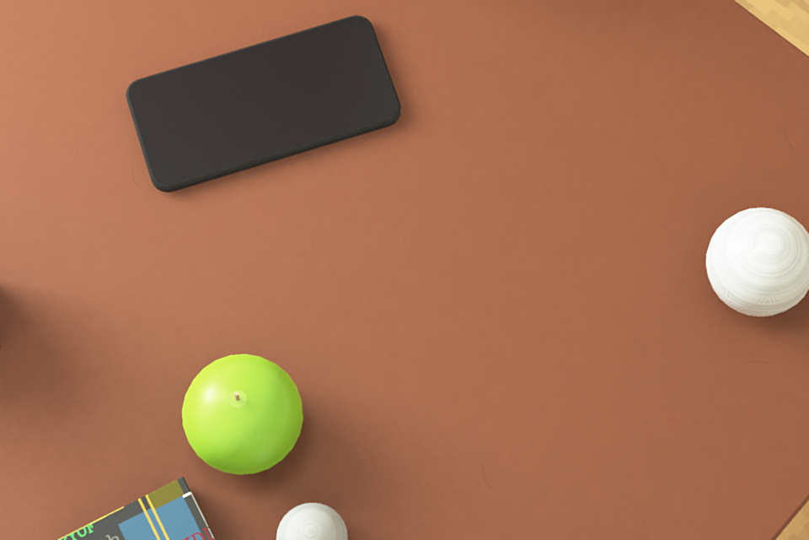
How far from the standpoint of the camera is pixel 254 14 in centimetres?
123.3

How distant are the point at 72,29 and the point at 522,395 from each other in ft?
1.199

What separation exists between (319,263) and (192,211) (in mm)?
85

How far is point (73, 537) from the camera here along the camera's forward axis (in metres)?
1.093

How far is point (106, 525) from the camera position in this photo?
1095 mm

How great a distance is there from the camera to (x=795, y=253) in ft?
3.647

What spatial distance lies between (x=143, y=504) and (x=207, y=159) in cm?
22.0

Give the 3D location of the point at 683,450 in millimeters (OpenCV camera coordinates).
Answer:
(161, 104, 1134)

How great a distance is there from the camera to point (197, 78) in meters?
1.209

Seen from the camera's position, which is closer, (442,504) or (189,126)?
(442,504)

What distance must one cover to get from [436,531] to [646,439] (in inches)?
5.26

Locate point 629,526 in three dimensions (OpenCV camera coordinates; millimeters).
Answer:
(128, 146, 1119)

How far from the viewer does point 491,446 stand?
1.136m

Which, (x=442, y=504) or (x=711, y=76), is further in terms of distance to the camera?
(x=711, y=76)

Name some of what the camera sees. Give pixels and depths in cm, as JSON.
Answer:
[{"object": "ball", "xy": [759, 261], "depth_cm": 110.9}]

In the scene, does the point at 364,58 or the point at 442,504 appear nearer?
the point at 442,504

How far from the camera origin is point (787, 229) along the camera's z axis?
3.663 feet

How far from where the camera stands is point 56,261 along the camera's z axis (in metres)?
1.178
